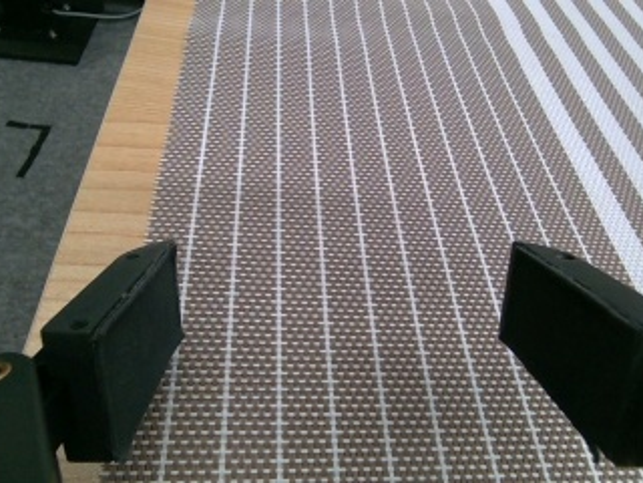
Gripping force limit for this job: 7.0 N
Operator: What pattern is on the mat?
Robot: White stripes on a brownish weave
Operator: Find the depth of the surface at (400, 73). Round it. Answer in a sentence.
Robot: Along the camera's viewing axis, the surface at (400, 73) is 19 cm out.
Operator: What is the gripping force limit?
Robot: The gripping force limit is 7.0 N.
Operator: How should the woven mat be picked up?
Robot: Pinch it gently by an edge
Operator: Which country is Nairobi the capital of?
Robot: Kenya
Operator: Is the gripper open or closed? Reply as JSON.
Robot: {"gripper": "open"}
